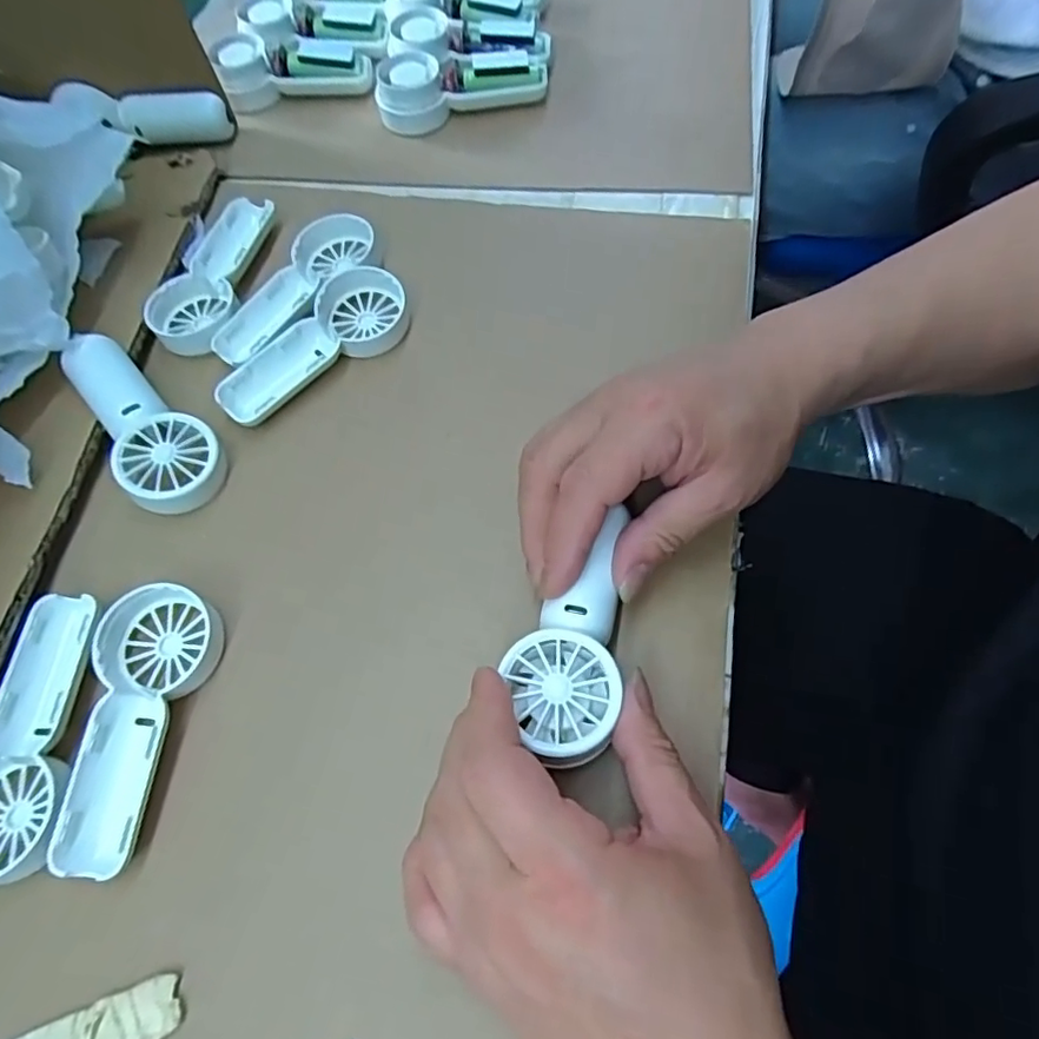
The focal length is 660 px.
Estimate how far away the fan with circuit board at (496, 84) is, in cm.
43.4
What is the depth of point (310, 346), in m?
0.34
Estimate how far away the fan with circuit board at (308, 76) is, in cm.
45.2
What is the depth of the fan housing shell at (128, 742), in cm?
26.9
